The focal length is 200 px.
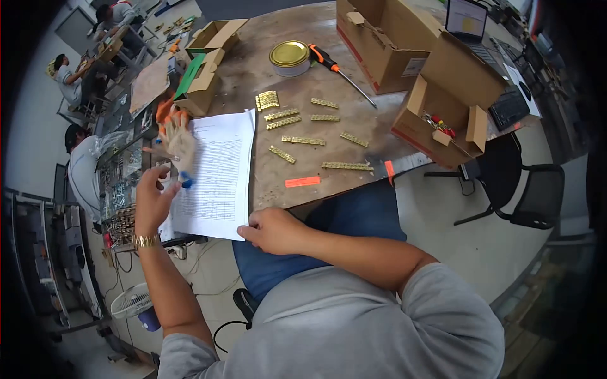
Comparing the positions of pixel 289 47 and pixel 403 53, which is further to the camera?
pixel 289 47

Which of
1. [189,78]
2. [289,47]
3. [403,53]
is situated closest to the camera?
[403,53]

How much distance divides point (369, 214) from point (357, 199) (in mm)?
55

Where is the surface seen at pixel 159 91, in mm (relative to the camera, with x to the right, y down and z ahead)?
(-425, -271, 405)

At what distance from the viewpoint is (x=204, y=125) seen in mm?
438

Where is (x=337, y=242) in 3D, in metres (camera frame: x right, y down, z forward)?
(0.055, 0.098, 0.310)

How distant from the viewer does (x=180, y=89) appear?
353 mm

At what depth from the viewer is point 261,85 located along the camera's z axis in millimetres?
456

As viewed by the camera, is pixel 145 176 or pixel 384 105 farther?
pixel 384 105

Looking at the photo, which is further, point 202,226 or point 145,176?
point 202,226

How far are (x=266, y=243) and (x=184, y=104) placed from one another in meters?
0.403

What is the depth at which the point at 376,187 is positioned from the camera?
0.534 meters

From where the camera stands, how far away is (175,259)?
1.009 meters

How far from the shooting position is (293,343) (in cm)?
22.4

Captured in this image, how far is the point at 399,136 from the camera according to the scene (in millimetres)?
403

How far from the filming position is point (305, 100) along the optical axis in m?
0.433

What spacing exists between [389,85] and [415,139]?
0.459 ft

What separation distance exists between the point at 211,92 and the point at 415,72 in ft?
1.745

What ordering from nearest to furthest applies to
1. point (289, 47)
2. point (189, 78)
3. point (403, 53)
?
point (403, 53) < point (189, 78) < point (289, 47)

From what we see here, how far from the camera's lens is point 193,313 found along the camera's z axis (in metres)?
0.278

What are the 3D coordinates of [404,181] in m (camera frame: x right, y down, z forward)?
(0.529, -0.013, 0.943)

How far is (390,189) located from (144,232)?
0.633 m

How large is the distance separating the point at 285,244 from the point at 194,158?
315 mm
